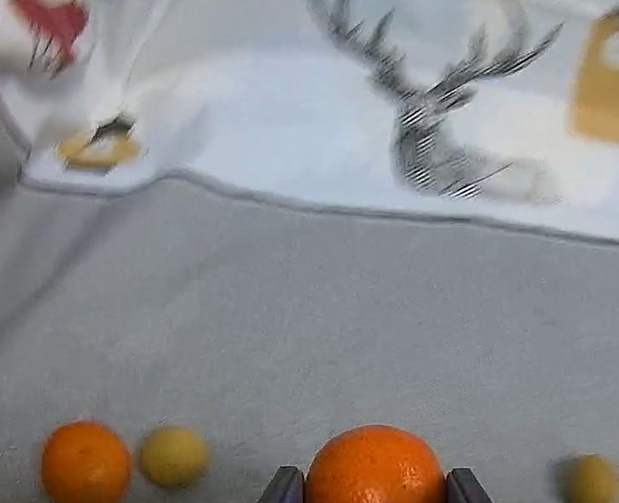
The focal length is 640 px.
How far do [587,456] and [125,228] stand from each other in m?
0.282

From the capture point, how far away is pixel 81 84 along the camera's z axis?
446mm

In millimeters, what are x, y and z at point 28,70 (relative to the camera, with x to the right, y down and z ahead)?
(-166, -109, 338)

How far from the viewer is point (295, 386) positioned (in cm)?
30.8

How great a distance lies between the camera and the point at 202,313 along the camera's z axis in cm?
32.9

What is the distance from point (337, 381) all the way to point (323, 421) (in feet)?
0.081

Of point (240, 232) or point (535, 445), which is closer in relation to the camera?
point (535, 445)

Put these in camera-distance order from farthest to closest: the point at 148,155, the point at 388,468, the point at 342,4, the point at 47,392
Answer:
the point at 342,4, the point at 148,155, the point at 47,392, the point at 388,468

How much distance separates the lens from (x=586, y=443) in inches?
11.92

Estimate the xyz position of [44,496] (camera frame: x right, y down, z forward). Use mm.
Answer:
(-120, 104, 248)

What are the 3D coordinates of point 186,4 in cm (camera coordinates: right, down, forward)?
(-9.6, -18.9, 45.2)

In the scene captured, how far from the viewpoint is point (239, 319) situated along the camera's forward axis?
330mm

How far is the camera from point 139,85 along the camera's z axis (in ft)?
1.568

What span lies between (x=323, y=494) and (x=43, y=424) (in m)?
0.187

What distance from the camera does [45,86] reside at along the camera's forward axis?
1.207 ft

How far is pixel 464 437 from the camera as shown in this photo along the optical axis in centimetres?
29.9

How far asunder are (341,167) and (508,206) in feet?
0.387

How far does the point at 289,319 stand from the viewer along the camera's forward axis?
33.5 centimetres

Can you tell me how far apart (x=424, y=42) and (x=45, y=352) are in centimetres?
35.9

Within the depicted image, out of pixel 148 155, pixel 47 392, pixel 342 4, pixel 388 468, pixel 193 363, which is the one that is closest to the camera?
pixel 388 468

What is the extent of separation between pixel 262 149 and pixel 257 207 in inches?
2.15

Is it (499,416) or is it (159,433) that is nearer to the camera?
(159,433)

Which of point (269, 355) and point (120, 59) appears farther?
point (120, 59)
